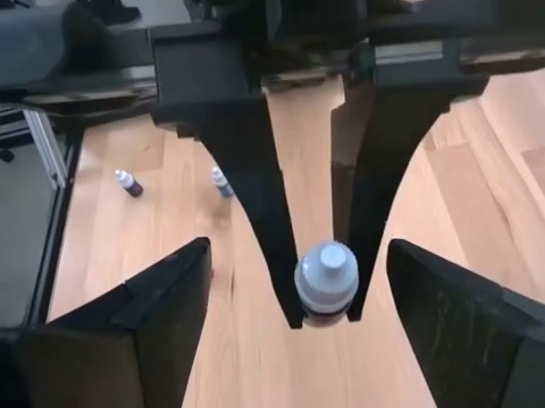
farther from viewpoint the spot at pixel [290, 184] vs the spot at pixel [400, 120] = The spot at pixel [290, 184].
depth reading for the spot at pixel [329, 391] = 0.333 m.
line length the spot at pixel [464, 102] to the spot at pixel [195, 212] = 0.357 m.
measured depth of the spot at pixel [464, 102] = 0.451 m.
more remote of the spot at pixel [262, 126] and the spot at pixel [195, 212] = The spot at pixel [195, 212].
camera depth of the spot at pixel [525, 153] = 0.404 m.
